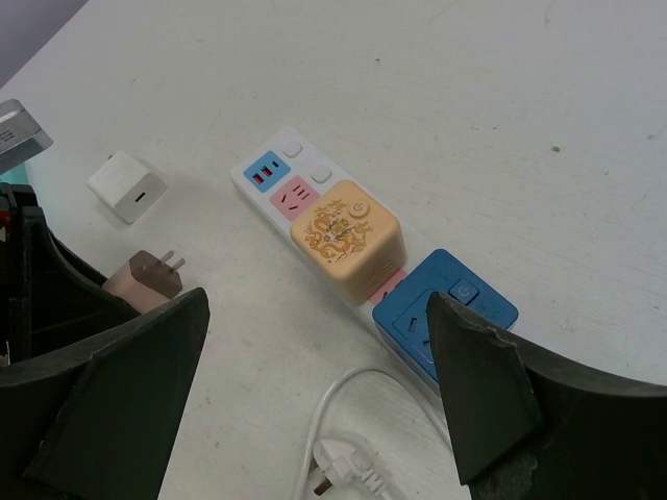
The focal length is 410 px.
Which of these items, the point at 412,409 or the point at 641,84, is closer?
the point at 412,409

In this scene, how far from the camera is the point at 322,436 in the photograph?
0.294 metres

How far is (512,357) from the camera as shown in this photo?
0.087 meters

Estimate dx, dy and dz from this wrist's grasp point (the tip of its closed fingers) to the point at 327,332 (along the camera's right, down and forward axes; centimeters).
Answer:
(0.1, 4.5, 17.7)

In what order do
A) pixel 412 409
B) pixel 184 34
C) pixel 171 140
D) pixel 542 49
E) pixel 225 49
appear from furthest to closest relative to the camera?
pixel 184 34
pixel 225 49
pixel 171 140
pixel 542 49
pixel 412 409

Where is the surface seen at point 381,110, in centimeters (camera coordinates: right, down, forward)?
(4.8, -14.6, 41.0)

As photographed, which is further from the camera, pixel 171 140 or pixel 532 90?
pixel 171 140

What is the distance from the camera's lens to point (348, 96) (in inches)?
16.83

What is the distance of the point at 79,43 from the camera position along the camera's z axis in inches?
23.16

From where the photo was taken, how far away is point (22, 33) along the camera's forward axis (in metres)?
0.614

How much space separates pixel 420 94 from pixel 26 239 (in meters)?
0.352

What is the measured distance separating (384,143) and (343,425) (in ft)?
0.835

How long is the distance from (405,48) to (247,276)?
298 mm

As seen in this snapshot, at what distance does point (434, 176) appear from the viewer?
14.37 inches

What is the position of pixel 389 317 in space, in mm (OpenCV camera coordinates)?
(31, 34, 230)

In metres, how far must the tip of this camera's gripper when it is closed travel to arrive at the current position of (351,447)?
0.161

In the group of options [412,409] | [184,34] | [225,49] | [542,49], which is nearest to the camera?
[412,409]

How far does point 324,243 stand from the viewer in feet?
0.849

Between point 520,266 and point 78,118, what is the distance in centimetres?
54.3

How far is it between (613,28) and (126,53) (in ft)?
1.897

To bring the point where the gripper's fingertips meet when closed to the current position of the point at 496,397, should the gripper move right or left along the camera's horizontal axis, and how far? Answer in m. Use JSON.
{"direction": "right", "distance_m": 0.042}

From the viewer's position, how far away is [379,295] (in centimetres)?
29.7

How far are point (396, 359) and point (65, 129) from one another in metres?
0.499

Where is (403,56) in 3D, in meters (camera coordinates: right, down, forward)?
(0.075, -0.214, 0.435)

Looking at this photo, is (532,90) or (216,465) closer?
(216,465)

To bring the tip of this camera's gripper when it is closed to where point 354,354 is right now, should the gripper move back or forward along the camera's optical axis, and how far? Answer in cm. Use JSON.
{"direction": "forward", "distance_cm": 16.5}

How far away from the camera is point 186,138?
456mm
